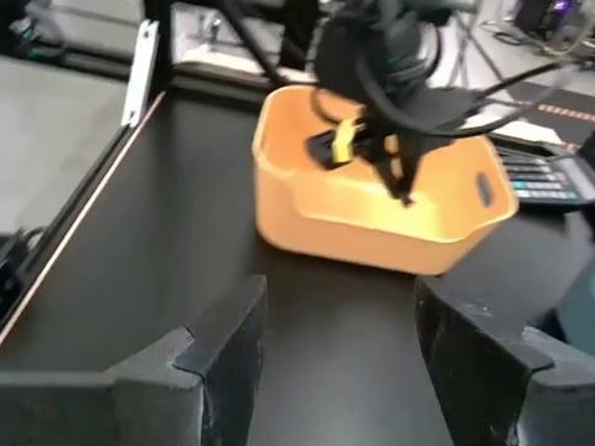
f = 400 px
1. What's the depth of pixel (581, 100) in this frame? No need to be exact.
Its depth is about 311 centimeters.
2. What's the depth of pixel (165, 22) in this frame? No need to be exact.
Its depth is about 58 centimeters.
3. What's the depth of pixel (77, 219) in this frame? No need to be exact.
Its depth is about 45 centimeters.
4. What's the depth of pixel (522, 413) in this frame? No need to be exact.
Its depth is about 6 centimeters.
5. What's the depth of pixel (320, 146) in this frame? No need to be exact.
Its depth is about 39 centimeters.
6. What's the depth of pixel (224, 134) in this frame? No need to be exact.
Its depth is about 61 centimeters.
